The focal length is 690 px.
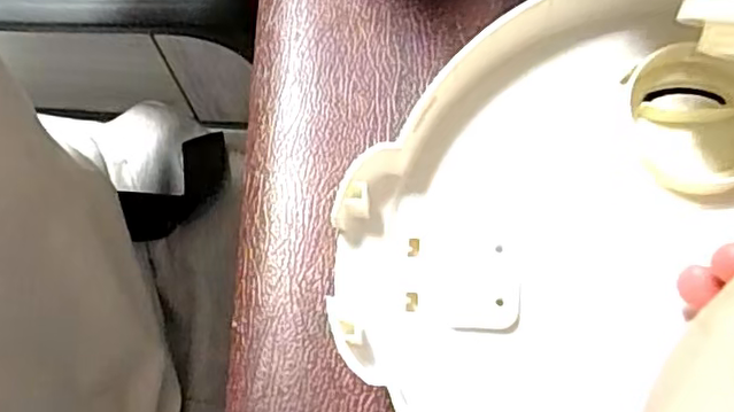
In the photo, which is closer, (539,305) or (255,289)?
(539,305)

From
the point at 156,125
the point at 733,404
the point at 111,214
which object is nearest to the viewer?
the point at 733,404

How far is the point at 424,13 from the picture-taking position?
11.57 inches

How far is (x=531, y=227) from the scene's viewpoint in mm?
226

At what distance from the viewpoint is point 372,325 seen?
215 millimetres

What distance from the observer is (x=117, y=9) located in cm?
43.3

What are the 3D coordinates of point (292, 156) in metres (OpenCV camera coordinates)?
(-0.030, -0.020, 0.273)

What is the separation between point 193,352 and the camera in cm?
42.5

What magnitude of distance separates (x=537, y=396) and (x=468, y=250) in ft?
0.160

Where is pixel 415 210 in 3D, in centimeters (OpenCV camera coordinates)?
(1.6, 0.2, 22.8)

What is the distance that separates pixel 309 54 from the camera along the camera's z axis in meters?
0.289

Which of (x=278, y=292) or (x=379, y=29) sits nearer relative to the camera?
(x=278, y=292)

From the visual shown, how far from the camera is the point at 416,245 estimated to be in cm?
22.5

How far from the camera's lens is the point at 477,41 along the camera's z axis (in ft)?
0.732

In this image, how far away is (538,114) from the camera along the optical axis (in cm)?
23.7

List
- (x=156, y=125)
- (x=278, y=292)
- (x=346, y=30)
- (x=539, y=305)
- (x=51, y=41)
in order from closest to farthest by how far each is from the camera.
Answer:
(x=539, y=305), (x=278, y=292), (x=346, y=30), (x=156, y=125), (x=51, y=41)

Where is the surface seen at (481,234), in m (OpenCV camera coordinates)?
(0.037, 0.009, 0.224)

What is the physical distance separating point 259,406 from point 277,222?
68mm

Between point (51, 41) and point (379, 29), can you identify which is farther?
point (51, 41)

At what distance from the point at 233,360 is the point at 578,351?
11.9 cm

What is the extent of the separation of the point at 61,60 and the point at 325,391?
82.0 cm

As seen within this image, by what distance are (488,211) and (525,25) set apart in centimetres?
6.4
